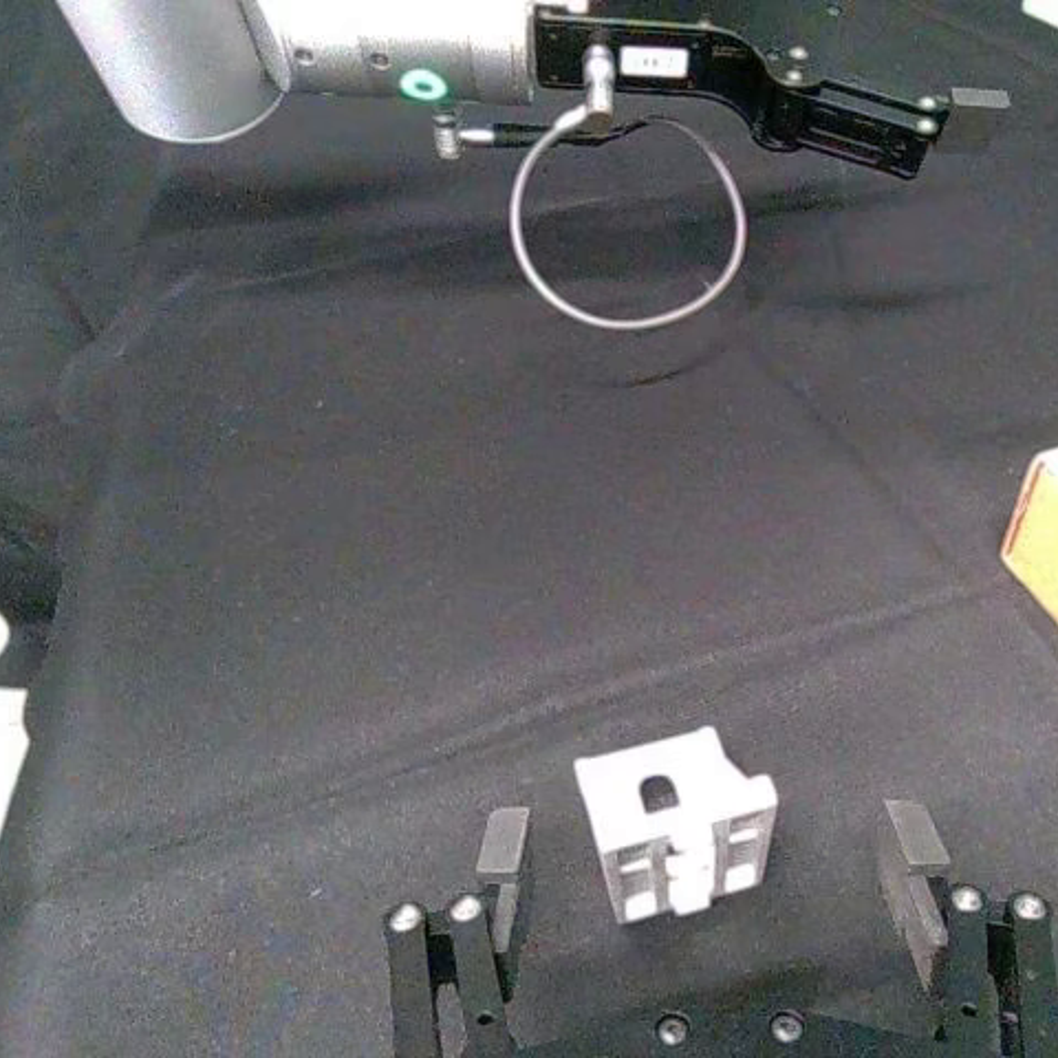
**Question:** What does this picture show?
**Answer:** A white blocky part sits on dark cloth between the open jaws of a black gripper, with another robot arm at the top of the view.

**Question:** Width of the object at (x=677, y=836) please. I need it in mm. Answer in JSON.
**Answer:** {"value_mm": 36}

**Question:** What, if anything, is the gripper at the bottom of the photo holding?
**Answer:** It isn't holding anything.

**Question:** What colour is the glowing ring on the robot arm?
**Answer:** Green

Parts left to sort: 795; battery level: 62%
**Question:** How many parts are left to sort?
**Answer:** There are 795 parts left to sort.

